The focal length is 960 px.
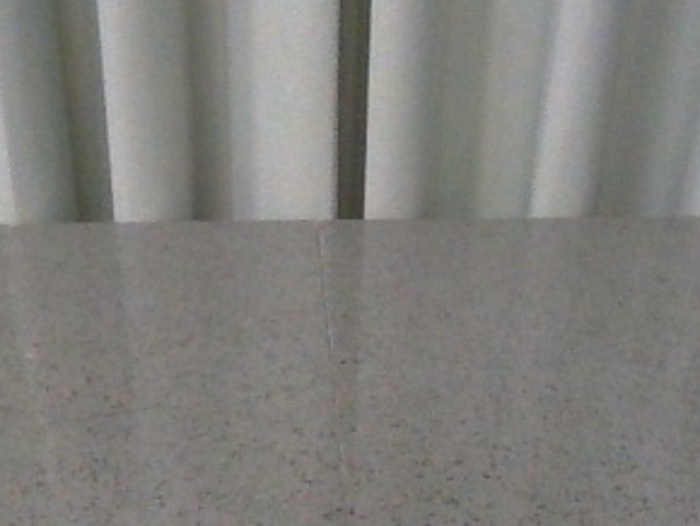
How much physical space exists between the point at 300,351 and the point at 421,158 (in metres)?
0.235

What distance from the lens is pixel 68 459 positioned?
1.288 ft

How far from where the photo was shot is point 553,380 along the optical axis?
477 millimetres

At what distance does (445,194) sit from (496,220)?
48mm

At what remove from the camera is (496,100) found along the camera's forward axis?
694 mm

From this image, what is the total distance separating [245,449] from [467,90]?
1.198ft

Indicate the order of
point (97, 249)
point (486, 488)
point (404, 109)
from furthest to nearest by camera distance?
point (404, 109) > point (97, 249) > point (486, 488)

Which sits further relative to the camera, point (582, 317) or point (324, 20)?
point (324, 20)

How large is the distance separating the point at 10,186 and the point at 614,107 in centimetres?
42.0

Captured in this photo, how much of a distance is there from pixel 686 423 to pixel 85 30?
1.466 feet

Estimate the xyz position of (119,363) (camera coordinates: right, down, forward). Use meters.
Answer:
(-0.116, 0.050, 0.475)

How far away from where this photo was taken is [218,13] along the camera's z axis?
2.149 feet

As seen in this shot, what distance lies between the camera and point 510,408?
17.74 inches

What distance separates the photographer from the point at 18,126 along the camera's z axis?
645 millimetres

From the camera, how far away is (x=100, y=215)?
69.9cm

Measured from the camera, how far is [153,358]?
1.581ft

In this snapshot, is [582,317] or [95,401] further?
[582,317]

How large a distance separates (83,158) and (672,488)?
46.3 centimetres

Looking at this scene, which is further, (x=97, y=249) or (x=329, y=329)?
(x=97, y=249)

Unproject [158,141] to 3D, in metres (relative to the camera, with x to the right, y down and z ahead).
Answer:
(-0.131, -0.082, 0.660)

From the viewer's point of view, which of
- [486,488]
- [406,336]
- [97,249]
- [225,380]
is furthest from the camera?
[97,249]

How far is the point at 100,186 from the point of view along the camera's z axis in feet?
2.264

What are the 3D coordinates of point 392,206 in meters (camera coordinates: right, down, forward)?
(0.028, -0.038, 0.696)
